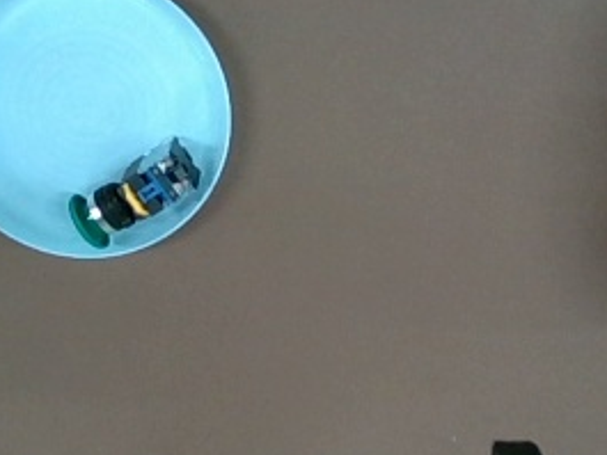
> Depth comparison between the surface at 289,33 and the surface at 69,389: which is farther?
the surface at 69,389
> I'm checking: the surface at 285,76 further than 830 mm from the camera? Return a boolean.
false
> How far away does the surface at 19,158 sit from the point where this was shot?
562 mm
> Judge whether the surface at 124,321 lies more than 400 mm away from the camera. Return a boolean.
true
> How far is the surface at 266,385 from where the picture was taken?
621 mm
